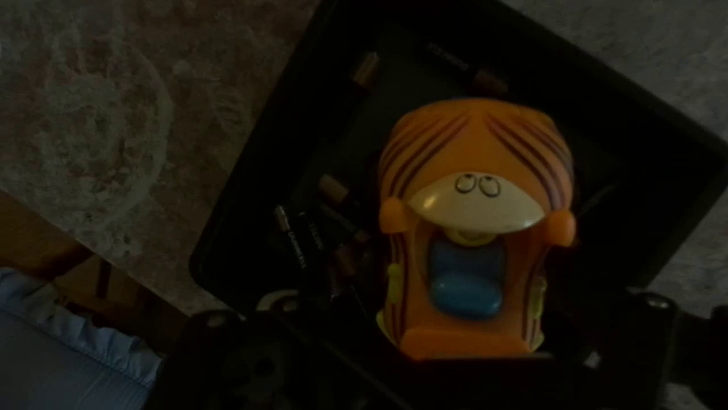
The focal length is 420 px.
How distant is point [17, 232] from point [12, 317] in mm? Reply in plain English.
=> Approximately 738mm.
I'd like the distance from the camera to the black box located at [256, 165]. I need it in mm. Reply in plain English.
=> Roughly 190mm from the viewpoint.
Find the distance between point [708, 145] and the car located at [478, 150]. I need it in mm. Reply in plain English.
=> 86mm or so.
